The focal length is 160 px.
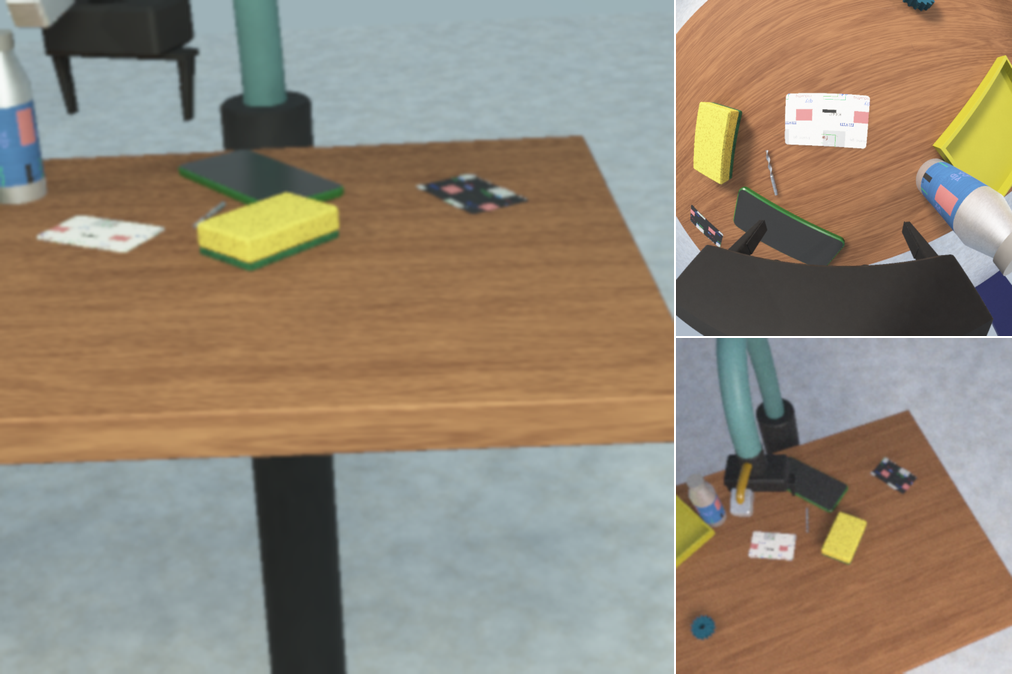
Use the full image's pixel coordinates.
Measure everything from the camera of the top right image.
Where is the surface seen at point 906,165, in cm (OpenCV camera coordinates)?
(6.9, -0.2, 17.1)

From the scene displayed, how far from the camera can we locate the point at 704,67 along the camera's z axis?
135mm

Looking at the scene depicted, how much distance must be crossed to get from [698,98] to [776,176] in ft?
0.547

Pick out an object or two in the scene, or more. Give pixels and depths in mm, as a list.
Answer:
- bottle (969, 210): 83 mm
- tray (984, 131): 152 mm
- sponge (716, 140): 141 mm
- card (827, 119): 158 mm
- phone (786, 230): 192 mm

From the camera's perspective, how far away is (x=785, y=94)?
0.151 meters

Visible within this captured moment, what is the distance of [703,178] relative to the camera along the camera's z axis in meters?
0.183

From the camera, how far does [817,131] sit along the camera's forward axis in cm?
16.2

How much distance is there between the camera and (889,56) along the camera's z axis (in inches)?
5.38

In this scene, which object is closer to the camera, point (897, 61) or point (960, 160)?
point (897, 61)

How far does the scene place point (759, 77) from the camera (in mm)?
145

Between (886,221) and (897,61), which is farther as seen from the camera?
(886,221)

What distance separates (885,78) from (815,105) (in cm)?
7.6

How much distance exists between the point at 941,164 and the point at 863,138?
0.282 feet

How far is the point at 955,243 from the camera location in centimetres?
117.0

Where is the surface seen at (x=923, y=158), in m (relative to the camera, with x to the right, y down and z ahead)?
(0.089, -0.010, 0.168)

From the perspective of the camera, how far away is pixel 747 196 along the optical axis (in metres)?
0.179

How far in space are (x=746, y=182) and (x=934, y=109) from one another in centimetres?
24.0
